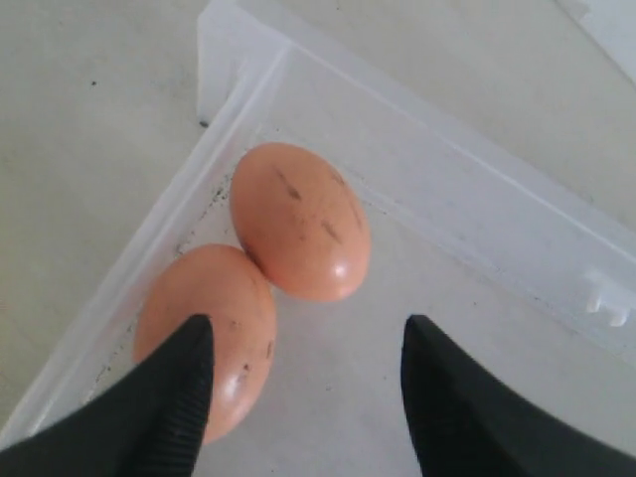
fingertip aim correction toward the brown egg at (x=299, y=219)	left 0.2 inches, up 0.8 inches
end effector to the brown egg at (x=299, y=219) axial	1.4 inches
